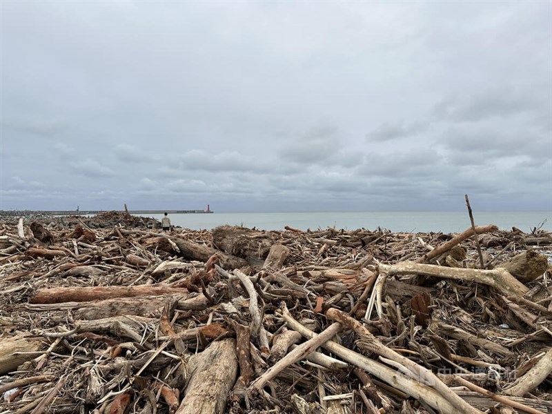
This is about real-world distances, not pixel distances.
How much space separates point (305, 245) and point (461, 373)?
232 inches

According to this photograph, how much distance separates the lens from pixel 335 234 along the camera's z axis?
387 inches

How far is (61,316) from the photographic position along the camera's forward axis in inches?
180

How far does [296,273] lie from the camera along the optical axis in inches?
211

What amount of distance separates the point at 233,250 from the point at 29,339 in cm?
404

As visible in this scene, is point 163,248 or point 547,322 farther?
point 163,248

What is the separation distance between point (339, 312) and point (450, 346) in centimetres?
120

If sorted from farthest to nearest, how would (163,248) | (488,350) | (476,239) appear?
(163,248)
(476,239)
(488,350)

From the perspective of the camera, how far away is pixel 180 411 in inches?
106

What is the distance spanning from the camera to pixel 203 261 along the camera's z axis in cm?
769

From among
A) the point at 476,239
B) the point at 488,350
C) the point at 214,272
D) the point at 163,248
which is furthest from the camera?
the point at 163,248

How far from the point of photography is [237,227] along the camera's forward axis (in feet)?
25.6

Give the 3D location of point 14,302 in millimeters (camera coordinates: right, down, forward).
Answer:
(-4056, 1484, 5246)

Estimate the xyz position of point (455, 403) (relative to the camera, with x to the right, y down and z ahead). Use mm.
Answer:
(1343, 1466, 2523)

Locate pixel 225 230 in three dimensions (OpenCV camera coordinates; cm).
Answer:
(-116, 53, 770)

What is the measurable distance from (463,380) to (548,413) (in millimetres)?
590

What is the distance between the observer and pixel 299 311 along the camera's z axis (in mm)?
4219

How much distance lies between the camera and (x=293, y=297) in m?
4.46

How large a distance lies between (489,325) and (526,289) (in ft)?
2.43

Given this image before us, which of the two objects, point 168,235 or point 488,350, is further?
point 168,235

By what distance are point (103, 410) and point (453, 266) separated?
171 inches

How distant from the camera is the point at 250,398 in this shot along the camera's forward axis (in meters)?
2.87

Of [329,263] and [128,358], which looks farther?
[329,263]
